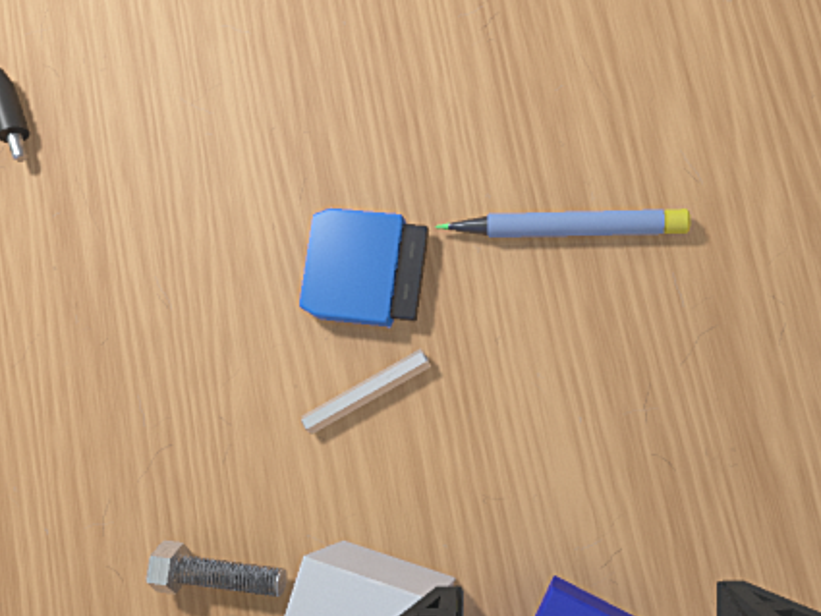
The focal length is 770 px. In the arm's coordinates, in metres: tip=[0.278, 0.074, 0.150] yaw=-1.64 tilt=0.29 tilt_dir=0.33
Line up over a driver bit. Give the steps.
Driver bit: at (366, 391)
Where the gripper would land: (582, 540)
Offset right in the image ~ -0.074 m
Offset up in the image ~ 0.052 m
Image right, in the arm's axes = (cos(yaw), sin(yaw)) = (cos(-1.64), sin(-1.64)) = (-0.069, -0.998)
Image up, in the arm's axes = (-sin(yaw), cos(yaw)) = (0.998, -0.069)
Move = offset right * image right + offset up * image up = -0.074 * (-0.069, -0.998) + 0.052 * (0.998, -0.069) = (0.057, 0.070) m
Target = tip + move = (0.278, 0.074) + (0.057, 0.070) = (0.335, 0.144) m
Length of the move = sqrt(0.057**2 + 0.070**2) = 0.090 m
Lined up before moving (within 0.02 m)? 0.090 >= 0.02, so no
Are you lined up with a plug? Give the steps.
Plug: at (364, 267)
Where the gripper would land: (582, 540)
Offset right in the image ~ -0.074 m
Offset up in the image ~ 0.096 m
Image right, in the arm's axes = (cos(yaw), sin(yaw)) = (cos(-1.64), sin(-1.64)) = (-0.069, -0.998)
Image up, in the arm's axes = (-sin(yaw), cos(yaw)) = (0.998, -0.069)
Move = offset right * image right + offset up * image up = -0.074 * (-0.069, -0.998) + 0.096 * (0.998, -0.069) = (0.101, 0.067) m
Target = tip + move = (0.278, 0.074) + (0.101, 0.067) = (0.379, 0.141) m
Length of the move = sqrt(0.101**2 + 0.067**2) = 0.121 m
Lined up (within 0.02 m)? 0.121 >= 0.02, so no
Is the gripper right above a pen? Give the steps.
Pen: at (576, 223)
Where the gripper would land: (582, 540)
Offset right in the image ~ 0.001 m
Offset up in the image ~ 0.109 m
Image right, in the arm's axes = (cos(yaw), sin(yaw)) = (cos(-1.64), sin(-1.64)) = (-0.069, -0.998)
Image up, in the arm's axes = (-sin(yaw), cos(yaw)) = (0.998, -0.069)
Move = offset right * image right + offset up * image up = 0.001 * (-0.069, -0.998) + 0.109 * (0.998, -0.069) = (0.109, -0.009) m
Target = tip + move = (0.278, 0.074) + (0.109, -0.009) = (0.387, 0.065) m
Length of the move = sqrt(0.109**2 + (-0.009)**2) = 0.109 m
Lined up (within 0.02 m)? 0.109 >= 0.02, so no
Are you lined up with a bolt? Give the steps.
Bolt: at (209, 572)
Where the gripper would land: (582, 540)
Offset right in the image ~ -0.128 m
Offset up in the image ~ -0.010 m
Image right, in the arm's axes = (cos(yaw), sin(yaw)) = (cos(-1.64), sin(-1.64)) = (-0.069, -0.998)
Image up, in the arm's axes = (-sin(yaw), cos(yaw)) = (0.998, -0.069)
Move = offset right * image right + offset up * image up = -0.128 * (-0.069, -0.998) + (-0.010) * (0.998, -0.069) = (-0.001, 0.128) m
Target = tip + move = (0.278, 0.074) + (-0.001, 0.128) = (0.277, 0.202) m
Length of the move = sqrt((-0.001)**2 + 0.128**2) = 0.128 m
Lined up (within 0.02 m)? 0.128 >= 0.02, so no
